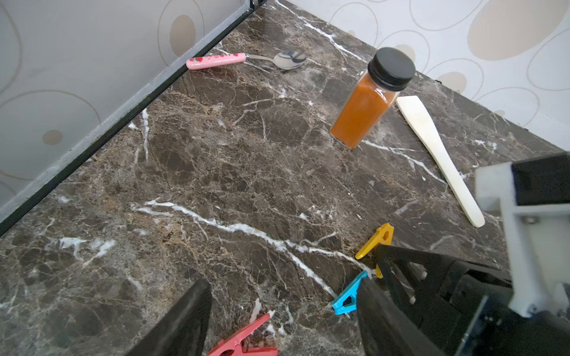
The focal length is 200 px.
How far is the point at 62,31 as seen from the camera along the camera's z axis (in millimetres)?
197

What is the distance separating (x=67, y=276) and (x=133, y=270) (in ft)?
0.163

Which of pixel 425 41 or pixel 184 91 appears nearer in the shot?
pixel 184 91

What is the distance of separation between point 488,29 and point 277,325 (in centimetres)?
52.2

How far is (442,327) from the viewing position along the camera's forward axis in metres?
0.125

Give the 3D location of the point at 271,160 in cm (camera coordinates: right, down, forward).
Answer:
(-1.4, -1.9, 24.8)

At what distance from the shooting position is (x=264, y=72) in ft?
1.005

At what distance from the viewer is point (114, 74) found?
0.853ft

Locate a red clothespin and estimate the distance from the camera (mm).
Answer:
(244, 342), 173 mm

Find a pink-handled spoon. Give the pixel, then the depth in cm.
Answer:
(244, 58), 29.0 cm

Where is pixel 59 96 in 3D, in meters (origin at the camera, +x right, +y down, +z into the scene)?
(-0.245, -0.083, 0.219)

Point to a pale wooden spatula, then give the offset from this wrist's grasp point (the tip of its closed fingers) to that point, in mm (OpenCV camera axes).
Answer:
(438,154), offset (232, -82, 203)

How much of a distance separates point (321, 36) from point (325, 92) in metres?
0.133

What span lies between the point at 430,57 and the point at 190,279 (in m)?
0.530

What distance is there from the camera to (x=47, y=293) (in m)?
0.163

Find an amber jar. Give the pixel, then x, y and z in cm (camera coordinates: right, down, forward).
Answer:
[367, 108], at (9.2, -7.0, 21.8)

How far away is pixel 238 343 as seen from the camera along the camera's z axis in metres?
0.162

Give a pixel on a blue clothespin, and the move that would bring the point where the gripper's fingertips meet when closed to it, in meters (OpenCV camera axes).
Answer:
(350, 297), offset (0.068, 0.062, 0.103)

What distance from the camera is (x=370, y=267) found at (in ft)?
0.715

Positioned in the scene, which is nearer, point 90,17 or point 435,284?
point 435,284

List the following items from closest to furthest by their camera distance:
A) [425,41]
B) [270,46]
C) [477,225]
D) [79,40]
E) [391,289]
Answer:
1. [391,289]
2. [79,40]
3. [477,225]
4. [270,46]
5. [425,41]

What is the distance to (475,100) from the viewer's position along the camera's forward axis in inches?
16.08
